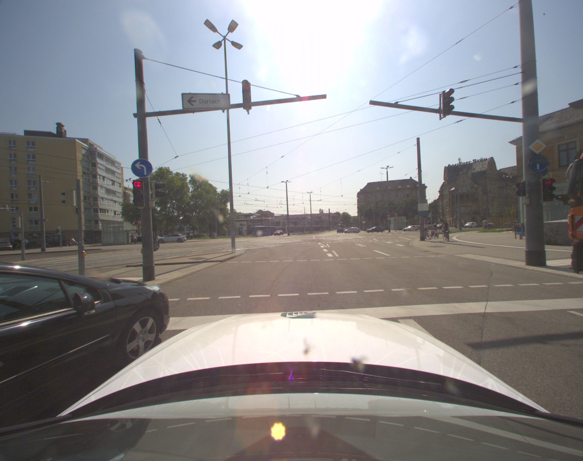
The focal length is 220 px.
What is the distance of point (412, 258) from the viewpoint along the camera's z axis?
36.6 ft

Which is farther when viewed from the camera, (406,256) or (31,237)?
(31,237)

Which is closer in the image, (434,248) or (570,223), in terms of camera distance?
(570,223)

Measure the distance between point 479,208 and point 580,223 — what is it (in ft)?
322

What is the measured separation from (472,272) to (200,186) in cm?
6995

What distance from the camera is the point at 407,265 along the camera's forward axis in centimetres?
889

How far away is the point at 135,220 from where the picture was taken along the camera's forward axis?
5446 centimetres

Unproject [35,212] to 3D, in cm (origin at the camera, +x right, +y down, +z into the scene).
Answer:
(-5432, -345, 4553)

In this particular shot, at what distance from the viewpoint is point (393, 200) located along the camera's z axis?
255 ft

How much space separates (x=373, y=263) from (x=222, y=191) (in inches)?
3065

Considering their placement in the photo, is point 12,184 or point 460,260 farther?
point 12,184

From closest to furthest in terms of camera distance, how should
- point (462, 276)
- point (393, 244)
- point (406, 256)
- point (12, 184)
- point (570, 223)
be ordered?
point (570, 223), point (462, 276), point (406, 256), point (393, 244), point (12, 184)

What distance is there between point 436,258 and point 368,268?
4.91 meters

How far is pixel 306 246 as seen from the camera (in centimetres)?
1908

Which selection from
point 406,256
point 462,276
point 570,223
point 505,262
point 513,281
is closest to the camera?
point 570,223

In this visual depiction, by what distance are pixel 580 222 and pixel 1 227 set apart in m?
75.8

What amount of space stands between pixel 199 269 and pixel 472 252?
14116mm

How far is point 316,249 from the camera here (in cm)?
1668

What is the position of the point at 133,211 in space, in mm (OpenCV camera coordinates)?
(-41878, -4623, 56456)

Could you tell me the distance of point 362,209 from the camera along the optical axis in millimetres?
79745

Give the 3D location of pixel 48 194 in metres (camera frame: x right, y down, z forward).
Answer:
(-52.06, -7.17, 45.95)

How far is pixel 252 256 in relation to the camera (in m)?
13.1

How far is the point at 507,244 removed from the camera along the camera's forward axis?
14.3m
